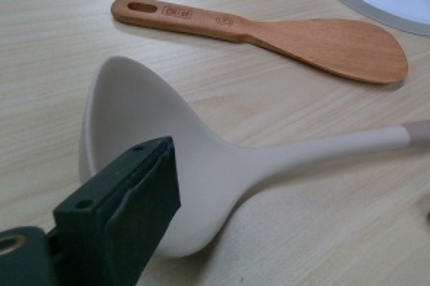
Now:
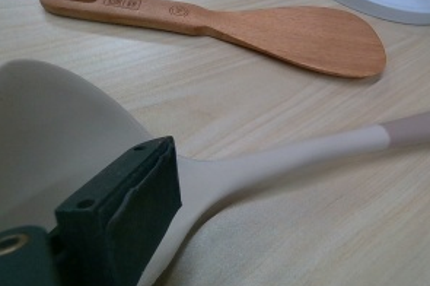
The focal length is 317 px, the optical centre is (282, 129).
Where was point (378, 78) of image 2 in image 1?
[400, 84]
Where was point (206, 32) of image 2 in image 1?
[247, 40]
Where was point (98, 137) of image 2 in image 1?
[164, 122]
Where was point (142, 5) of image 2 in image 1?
[193, 15]
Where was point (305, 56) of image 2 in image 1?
[334, 63]
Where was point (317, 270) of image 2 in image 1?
[341, 246]
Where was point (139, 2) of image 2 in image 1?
[191, 12]
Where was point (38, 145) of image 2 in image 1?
[125, 123]
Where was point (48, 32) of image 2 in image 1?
[117, 37]
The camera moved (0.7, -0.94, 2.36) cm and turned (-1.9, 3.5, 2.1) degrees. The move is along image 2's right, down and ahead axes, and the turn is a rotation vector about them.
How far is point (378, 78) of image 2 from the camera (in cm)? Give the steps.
Same point in image 1: (400, 84)
Lens distortion: small
Corrected for the turn = (400, 84) rotated by (1.9, -3.5, -2.1) degrees = (377, 70)
Shift in y = 70 − 78 = -8 px, too small to triangulate
Depth ≈ 22.4 cm
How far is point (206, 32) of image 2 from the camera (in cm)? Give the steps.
Same point in image 1: (247, 40)
Lens distortion: small
Corrected for the turn = (247, 40) rotated by (1.9, -3.5, -2.1) degrees = (223, 29)
Shift in x = 223 − 206 = 17 px
Pixels from centre = 223 − 282 = -59 px
Depth = (focal length × move right − pixels from centre × move ahead) / shift = (317 × 0.7 − (-59) × 2.36) / 17 = (221.9 − (-139.24)) / 17 = 361.14 / 17 = 21.2 cm
